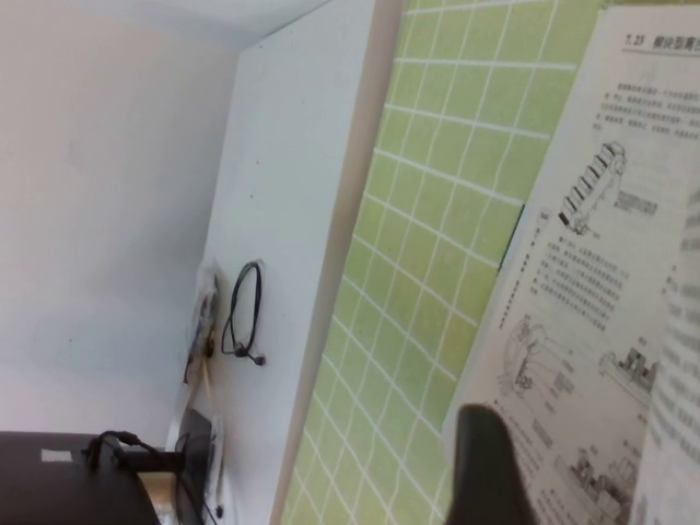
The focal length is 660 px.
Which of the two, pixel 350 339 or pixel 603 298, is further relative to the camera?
pixel 350 339

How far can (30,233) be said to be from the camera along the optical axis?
138.9 cm

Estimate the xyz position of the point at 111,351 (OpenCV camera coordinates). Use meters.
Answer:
(-0.544, 0.172, 1.534)

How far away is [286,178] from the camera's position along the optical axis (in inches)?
32.67

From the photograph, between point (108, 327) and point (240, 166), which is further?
point (108, 327)

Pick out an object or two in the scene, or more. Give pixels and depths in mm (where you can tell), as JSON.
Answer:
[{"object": "coil drawing", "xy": [591, 181], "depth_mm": 326}, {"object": "dark box", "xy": [67, 481], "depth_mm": 909}, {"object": "black cable", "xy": [246, 313]}]

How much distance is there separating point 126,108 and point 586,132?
1183mm

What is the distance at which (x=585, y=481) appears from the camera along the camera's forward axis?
281 mm

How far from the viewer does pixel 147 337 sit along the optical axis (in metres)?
1.544

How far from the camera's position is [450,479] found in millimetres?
414

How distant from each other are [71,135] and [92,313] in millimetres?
396

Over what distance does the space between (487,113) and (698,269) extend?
0.220 metres

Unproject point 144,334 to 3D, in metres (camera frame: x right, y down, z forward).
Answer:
(-0.468, 0.132, 1.539)

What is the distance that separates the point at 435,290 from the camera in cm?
46.3

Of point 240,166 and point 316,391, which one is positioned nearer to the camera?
point 316,391

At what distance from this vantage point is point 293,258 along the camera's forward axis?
76.3cm

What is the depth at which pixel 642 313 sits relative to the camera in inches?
10.72

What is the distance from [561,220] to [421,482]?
20.4 centimetres
